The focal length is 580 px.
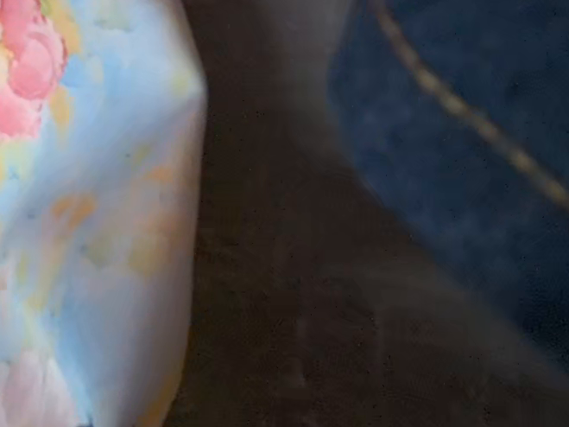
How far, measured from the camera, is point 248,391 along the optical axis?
138 mm

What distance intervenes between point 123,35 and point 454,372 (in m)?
0.088

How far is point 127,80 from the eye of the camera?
11.4cm

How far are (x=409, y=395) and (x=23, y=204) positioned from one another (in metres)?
0.087

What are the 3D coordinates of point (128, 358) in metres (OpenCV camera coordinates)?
(-0.027, 0.024, 0.102)

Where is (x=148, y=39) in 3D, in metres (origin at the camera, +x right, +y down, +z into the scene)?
(-0.027, -0.033, 0.113)

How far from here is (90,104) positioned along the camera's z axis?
0.383ft

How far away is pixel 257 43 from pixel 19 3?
0.055 m

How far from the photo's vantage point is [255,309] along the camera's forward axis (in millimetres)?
137

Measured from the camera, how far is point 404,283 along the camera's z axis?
0.432ft

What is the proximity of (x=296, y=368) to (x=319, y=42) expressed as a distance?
0.065 m

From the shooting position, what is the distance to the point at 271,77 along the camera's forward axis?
133mm

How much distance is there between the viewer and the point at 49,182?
12.2 centimetres

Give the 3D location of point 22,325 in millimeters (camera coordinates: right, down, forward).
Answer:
(-59, 25, 127)

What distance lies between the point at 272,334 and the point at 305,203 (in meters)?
0.028

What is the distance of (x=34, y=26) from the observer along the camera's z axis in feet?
0.385

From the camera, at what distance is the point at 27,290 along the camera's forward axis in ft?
0.403

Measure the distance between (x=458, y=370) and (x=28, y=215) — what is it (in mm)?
91
